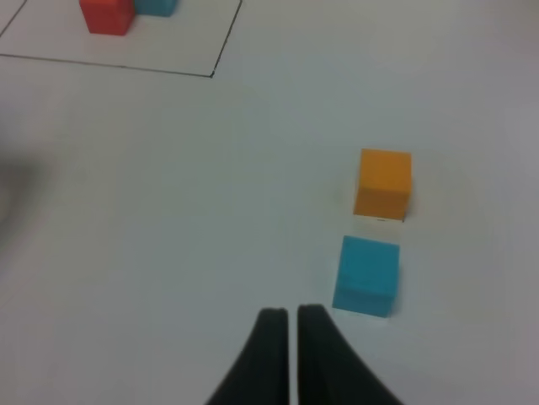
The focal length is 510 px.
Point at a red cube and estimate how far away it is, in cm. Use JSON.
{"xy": [109, 17], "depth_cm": 53.7}
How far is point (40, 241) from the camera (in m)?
0.409
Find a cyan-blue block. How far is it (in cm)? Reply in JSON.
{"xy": [367, 278], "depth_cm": 35.0}
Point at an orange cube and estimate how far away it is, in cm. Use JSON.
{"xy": [384, 190], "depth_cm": 39.3}
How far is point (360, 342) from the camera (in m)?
0.361
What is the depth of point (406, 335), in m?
0.364
